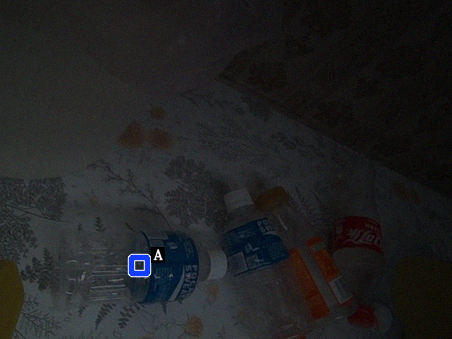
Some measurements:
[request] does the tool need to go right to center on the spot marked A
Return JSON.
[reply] {"estimate": false}
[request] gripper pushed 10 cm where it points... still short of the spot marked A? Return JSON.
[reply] {"estimate": true}
